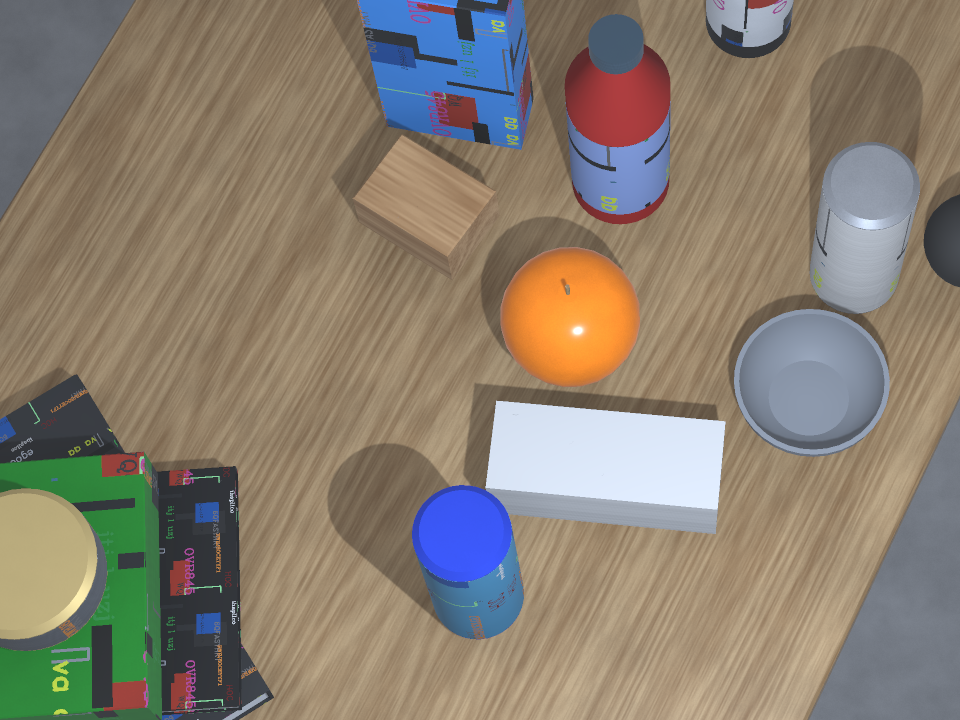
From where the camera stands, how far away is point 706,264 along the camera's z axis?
148.1cm

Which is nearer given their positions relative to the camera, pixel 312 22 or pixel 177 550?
pixel 177 550

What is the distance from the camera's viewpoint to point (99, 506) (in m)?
1.38

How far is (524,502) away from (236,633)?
180 millimetres

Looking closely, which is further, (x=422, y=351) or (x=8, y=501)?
(x=422, y=351)

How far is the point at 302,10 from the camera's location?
156.1 cm

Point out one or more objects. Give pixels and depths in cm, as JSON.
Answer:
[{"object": "bottle", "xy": [618, 123], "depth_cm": 137.0}, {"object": "can", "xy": [469, 561], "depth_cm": 128.8}]

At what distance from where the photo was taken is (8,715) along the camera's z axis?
4.391 feet

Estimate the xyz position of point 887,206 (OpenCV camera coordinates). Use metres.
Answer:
(0.223, -0.084, 1.341)

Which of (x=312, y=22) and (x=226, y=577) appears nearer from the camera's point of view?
(x=226, y=577)

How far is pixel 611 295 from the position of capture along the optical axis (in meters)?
1.40

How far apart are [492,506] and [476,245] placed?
0.802 ft

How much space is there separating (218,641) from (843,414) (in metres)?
0.39

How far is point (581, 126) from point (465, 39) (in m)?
0.08

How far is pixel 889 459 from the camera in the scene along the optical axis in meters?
1.43

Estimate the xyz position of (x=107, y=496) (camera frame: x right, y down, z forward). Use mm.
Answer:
(-209, 77, 1378)

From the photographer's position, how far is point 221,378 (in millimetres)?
1477

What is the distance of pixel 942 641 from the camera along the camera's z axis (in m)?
2.04
